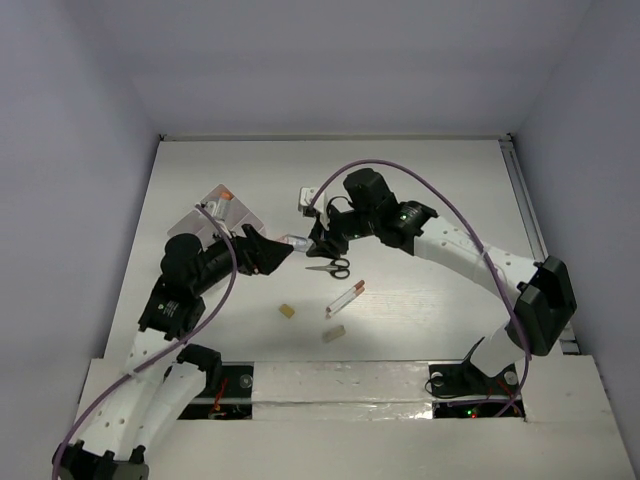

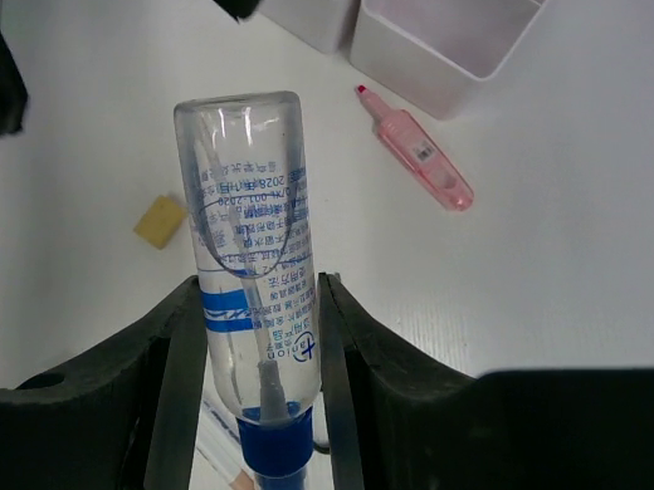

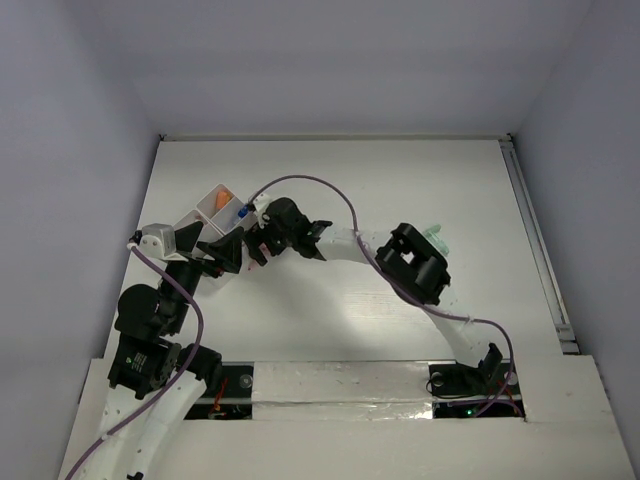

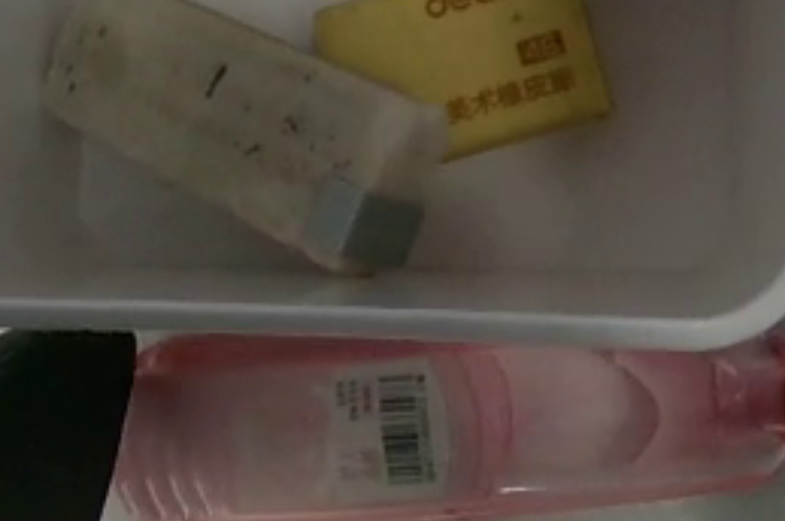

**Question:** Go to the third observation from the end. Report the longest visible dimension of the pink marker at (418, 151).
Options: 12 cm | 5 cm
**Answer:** 12 cm

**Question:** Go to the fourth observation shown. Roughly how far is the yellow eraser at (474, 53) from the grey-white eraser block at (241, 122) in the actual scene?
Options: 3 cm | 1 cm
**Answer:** 3 cm

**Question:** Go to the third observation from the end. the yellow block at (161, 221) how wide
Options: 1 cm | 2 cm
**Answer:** 2 cm

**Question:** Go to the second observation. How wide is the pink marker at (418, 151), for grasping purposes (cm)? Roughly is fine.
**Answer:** 3 cm

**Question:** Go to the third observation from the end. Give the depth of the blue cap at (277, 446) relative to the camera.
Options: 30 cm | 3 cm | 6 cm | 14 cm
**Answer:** 14 cm

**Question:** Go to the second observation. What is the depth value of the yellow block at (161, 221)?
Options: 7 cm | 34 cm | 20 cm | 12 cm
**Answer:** 34 cm

